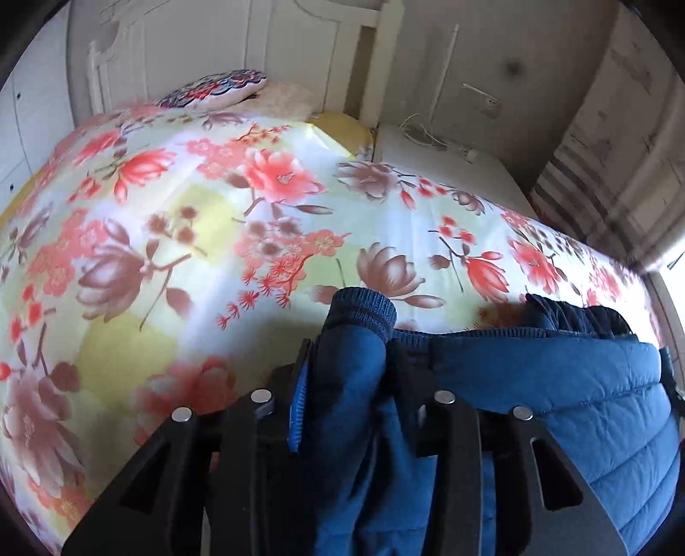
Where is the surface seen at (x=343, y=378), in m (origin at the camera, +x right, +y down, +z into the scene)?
(0.000, 0.035, 0.094)

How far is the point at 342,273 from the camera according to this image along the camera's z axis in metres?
0.18

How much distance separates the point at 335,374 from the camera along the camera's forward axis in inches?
3.74

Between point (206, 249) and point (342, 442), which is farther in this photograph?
point (206, 249)

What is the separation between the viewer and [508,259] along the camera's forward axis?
0.735 ft

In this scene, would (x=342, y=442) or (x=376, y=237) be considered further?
(x=376, y=237)

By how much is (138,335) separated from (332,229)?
15.8 centimetres

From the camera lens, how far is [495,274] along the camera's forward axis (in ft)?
0.68

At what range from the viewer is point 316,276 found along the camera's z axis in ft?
0.58

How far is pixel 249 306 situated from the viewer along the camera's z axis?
0.15 meters

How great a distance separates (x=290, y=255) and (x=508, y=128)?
3.322 ft

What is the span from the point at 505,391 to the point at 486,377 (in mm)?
14

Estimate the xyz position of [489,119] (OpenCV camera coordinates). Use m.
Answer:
(0.531, -0.597, 0.710)

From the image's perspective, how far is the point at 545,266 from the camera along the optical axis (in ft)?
0.76

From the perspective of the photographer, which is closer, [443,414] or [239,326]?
[443,414]

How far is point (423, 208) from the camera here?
244 mm

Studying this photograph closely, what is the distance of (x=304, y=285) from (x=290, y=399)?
100mm
